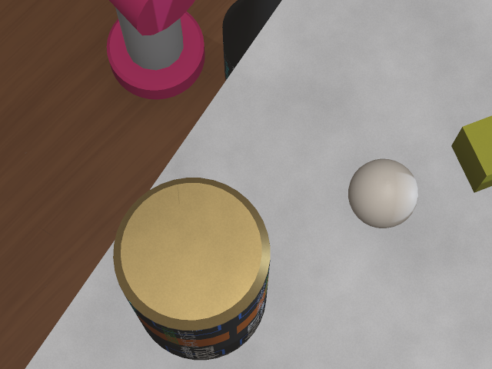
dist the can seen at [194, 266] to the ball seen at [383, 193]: 135 millimetres
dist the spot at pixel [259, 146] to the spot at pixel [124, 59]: 571 millimetres
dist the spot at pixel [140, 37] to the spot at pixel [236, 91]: 469 millimetres
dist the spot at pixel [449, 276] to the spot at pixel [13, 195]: 671 millimetres
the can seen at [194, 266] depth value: 451 millimetres
